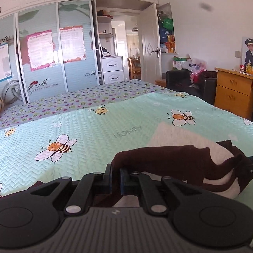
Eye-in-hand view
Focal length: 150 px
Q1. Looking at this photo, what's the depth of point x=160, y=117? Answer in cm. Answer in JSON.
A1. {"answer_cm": 66.3}

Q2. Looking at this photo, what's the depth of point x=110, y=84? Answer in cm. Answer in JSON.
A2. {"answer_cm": 150.1}

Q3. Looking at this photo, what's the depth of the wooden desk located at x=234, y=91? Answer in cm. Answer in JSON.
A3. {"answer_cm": 104.9}

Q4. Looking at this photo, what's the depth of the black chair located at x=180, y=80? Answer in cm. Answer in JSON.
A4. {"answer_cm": 176.5}

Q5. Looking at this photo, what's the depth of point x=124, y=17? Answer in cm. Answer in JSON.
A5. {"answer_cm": 249.5}

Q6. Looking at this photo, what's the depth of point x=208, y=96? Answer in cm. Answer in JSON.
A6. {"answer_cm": 131.1}

